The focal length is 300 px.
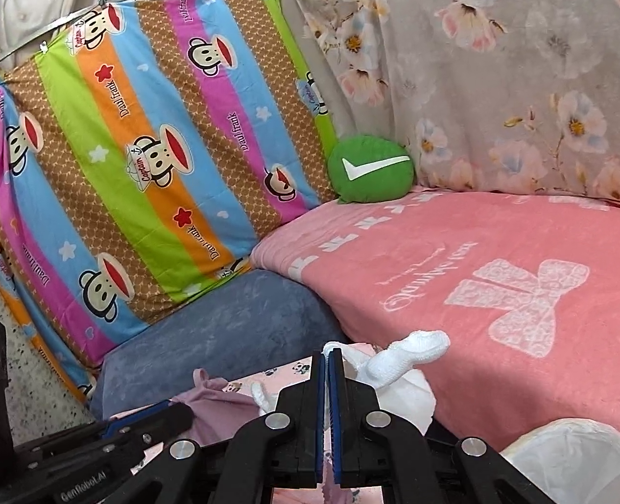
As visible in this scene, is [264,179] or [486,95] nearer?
[486,95]

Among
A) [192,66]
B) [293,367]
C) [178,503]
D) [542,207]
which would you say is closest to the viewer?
[178,503]

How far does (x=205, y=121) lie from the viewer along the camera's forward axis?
0.903 m

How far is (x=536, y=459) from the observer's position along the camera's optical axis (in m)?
0.226

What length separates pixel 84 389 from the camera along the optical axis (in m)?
0.799

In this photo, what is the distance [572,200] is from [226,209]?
1.108 meters

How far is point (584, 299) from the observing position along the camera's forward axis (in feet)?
1.090

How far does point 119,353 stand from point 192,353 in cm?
36.1

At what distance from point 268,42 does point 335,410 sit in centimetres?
127.9

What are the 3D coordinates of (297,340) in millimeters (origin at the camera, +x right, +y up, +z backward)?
(-35, -235, -786)

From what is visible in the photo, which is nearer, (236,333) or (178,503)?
(178,503)

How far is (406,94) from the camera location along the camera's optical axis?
953mm

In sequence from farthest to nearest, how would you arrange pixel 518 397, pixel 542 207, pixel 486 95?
pixel 486 95 → pixel 542 207 → pixel 518 397

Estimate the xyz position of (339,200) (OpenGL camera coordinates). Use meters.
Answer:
(0.123, 0.218, -1.267)

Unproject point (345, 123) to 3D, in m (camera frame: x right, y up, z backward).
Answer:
(0.146, 0.553, -1.217)

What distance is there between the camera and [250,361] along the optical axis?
72.0cm

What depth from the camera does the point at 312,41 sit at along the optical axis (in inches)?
40.51

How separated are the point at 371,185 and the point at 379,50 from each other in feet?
1.786

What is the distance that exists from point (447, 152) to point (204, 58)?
923 mm

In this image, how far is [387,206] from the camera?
1.032 meters

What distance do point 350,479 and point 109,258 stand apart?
3.292 feet

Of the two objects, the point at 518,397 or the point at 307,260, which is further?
the point at 307,260

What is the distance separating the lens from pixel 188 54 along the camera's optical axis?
2.757 ft
